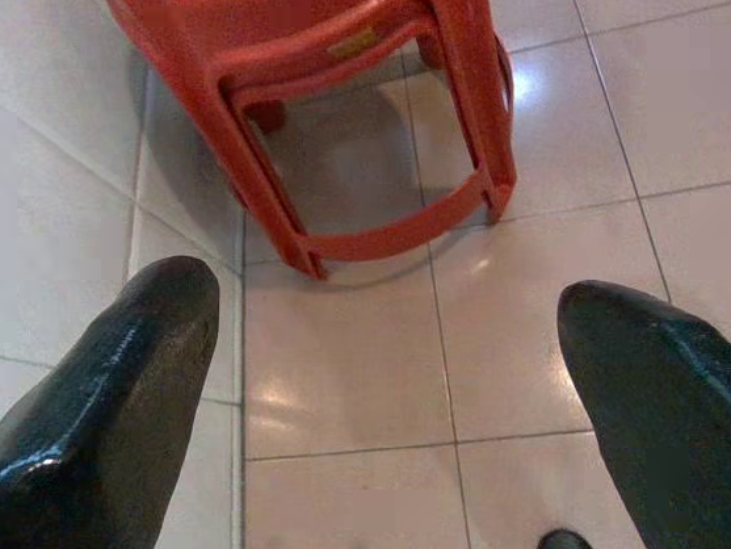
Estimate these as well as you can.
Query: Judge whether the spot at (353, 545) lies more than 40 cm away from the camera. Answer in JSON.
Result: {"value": true}
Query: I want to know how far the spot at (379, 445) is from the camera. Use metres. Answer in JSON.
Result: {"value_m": 0.71}
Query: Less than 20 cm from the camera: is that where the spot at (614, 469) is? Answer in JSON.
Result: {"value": true}
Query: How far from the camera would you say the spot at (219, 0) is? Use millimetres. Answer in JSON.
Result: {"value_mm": 356}
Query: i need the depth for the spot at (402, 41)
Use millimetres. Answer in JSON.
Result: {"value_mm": 424}
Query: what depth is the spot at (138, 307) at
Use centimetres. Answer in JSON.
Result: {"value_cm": 8}
